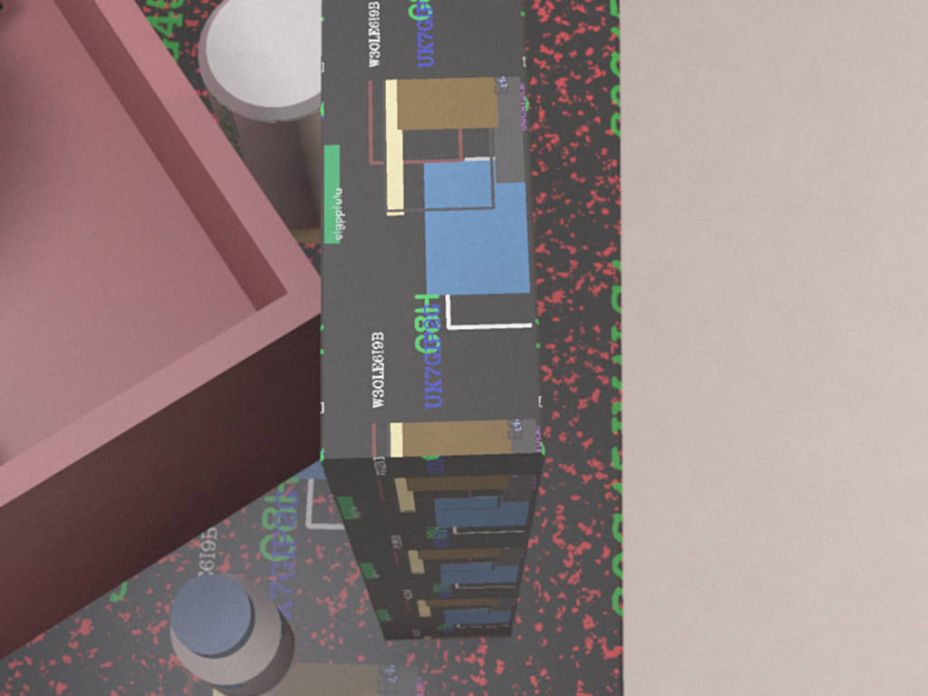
Measured point to point, the can at 270,97 and point 549,617 are 25.7 cm apart.
Measured point to point, the box at 430,308 and the bottle at 233,635 are 22.7 cm apart.
Measured point to point, point 403,326 and point 634,675 are 108.1 cm apart.
Measured point to point, point 362,456 and point 611,294 are 36.7 cm apart.
